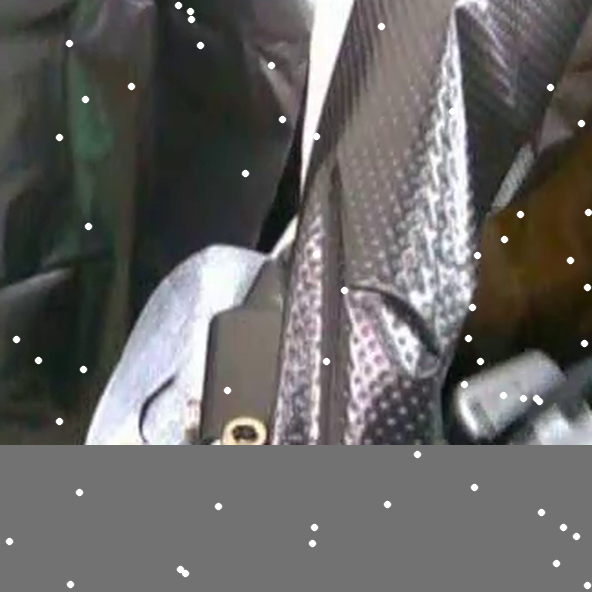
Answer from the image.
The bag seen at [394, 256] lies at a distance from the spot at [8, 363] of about 28.9 cm.
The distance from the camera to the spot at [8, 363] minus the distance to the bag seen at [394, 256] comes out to 22.2 cm.
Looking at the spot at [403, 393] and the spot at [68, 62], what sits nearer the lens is the spot at [403, 393].
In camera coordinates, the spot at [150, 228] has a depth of 32.8 cm.
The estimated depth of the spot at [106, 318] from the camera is 33.8 cm.
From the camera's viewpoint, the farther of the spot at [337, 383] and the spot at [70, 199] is the spot at [70, 199].
